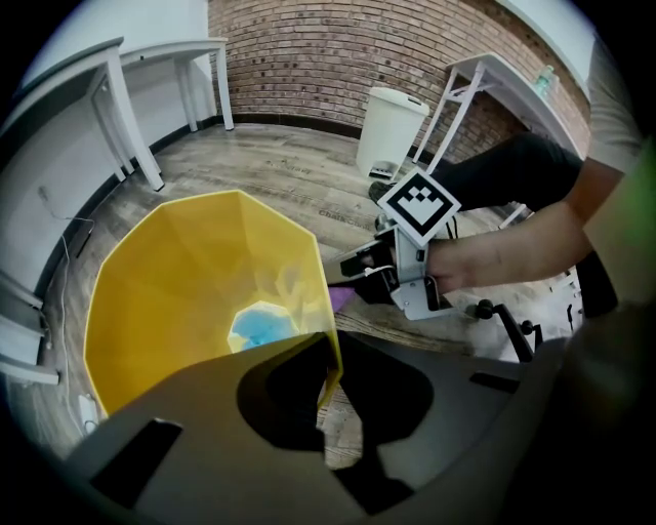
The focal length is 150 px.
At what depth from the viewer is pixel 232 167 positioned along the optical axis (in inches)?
25.14

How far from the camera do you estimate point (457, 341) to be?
0.357 meters

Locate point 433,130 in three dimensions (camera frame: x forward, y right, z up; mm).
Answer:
(810, 778, 939)

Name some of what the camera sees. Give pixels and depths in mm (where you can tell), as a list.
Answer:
- white pedal bin [396,128]: 502 mm
- brick wall [337,50]

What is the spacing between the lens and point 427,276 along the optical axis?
15.9cm

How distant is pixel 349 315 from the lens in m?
0.370

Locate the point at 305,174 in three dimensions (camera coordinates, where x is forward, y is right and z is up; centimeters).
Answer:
(65.8, -9.9, 38.3)

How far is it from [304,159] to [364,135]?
0.331m

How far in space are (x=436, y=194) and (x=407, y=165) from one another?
1077 millimetres

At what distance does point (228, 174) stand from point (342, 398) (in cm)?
92.7

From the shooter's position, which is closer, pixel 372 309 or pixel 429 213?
pixel 429 213

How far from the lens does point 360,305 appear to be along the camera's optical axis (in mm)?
387

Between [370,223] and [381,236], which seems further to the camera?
[370,223]

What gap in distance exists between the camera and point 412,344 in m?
0.349

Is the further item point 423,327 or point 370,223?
point 370,223

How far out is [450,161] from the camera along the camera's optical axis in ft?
3.047

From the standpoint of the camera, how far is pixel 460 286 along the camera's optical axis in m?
0.151

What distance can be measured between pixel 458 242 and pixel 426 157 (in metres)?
1.325
